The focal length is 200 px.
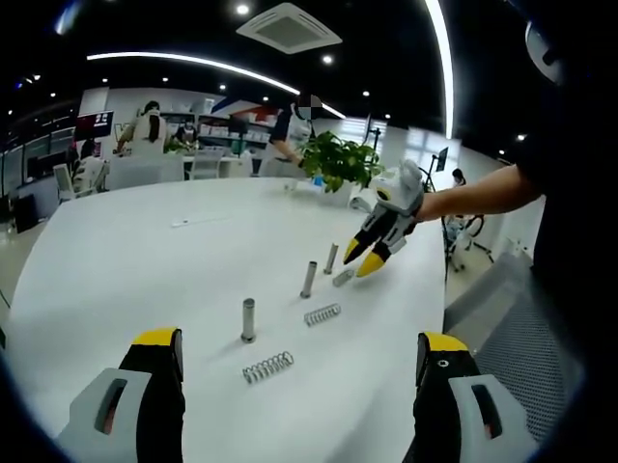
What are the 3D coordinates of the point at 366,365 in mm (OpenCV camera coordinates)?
(69, 143, 192)

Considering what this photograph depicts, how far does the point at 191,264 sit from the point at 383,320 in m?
0.319

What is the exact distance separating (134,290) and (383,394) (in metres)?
0.342

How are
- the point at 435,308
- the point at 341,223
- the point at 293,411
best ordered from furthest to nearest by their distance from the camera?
1. the point at 341,223
2. the point at 435,308
3. the point at 293,411

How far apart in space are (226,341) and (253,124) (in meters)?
5.378

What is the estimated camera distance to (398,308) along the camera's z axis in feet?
0.981

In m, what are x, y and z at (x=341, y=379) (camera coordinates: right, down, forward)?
(0.037, 0.145, 0.173)

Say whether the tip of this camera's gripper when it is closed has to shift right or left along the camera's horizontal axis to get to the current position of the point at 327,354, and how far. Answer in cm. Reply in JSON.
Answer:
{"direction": "right", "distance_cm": 2.1}

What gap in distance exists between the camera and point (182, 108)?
3323 millimetres

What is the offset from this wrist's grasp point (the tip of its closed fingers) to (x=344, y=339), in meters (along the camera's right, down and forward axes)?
(0.044, 0.065, 0.112)

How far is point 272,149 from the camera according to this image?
147.7 centimetres

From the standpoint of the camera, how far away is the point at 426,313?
293 mm

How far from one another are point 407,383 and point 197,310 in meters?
0.269

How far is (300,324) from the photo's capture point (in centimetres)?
24.2

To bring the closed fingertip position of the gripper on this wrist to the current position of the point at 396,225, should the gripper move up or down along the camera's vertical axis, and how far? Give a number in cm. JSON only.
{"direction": "up", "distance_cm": 8.1}

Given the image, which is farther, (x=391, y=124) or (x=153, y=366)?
(x=391, y=124)

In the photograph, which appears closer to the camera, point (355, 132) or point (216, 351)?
point (216, 351)

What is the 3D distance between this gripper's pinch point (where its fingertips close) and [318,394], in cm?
9.8

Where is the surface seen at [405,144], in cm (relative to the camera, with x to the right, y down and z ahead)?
(236.6, -226.5, 408.2)

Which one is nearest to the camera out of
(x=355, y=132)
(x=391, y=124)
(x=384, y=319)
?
(x=384, y=319)

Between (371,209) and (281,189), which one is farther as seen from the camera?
(281,189)

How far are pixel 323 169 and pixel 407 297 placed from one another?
67.0cm

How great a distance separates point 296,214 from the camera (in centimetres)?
67.6

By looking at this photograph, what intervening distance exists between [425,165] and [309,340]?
4995mm

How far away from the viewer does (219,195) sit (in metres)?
0.751

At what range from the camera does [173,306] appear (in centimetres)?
21.4

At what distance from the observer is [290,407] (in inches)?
5.37
